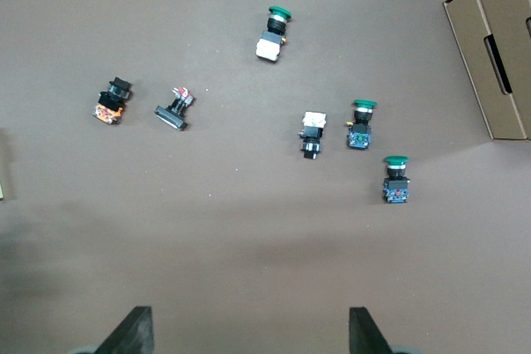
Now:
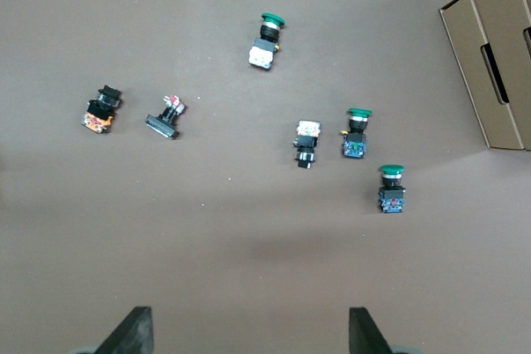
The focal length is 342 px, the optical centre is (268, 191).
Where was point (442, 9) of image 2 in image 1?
[446, 2]
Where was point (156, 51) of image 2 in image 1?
[165, 44]
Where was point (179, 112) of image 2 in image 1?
[187, 103]
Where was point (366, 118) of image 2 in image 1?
[371, 109]
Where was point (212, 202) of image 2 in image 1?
[219, 193]
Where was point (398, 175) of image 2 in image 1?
[402, 166]
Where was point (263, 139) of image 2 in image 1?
[270, 130]
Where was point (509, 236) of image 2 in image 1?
[512, 227]
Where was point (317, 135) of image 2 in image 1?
[323, 126]
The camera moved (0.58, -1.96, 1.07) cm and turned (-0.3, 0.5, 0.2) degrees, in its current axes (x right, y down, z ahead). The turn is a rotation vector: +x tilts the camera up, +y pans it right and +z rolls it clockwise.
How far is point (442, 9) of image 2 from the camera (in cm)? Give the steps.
Match in image 1: (446, 2)
Lens distortion: small
Corrected for the turn = (446, 2) rotated by (0.3, -0.5, -0.2) degrees = (442, 0)
Shift in y = 0 - 9 = -9 px, too small to triangulate
Depth by eye: about 51.8 cm
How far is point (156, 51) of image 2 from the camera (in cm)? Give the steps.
Match in image 1: (165, 44)
Lens distortion: small
Corrected for the turn = (165, 44) rotated by (0.3, -0.5, -0.2) degrees = (161, 42)
Shift in y = 42 - 51 = -9 px, too small to triangulate
Depth by eye: about 55.1 cm
